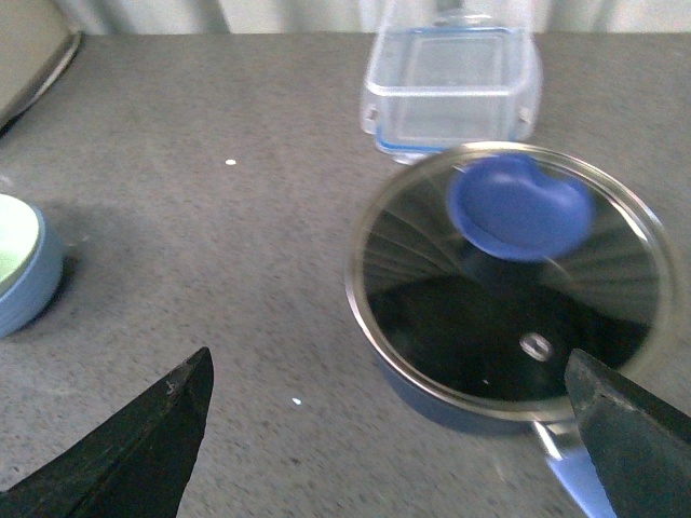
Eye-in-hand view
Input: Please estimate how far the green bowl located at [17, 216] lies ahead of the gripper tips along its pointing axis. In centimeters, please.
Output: 26.2cm
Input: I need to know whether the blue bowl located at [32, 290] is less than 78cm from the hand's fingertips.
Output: Yes
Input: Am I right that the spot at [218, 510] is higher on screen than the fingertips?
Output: No
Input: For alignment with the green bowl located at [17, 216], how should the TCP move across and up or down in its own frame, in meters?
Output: Left: 0.292m, down: 0.078m
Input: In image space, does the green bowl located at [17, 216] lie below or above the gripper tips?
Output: Above
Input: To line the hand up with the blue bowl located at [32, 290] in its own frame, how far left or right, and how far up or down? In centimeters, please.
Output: Left: 25.9cm, down: 11.9cm
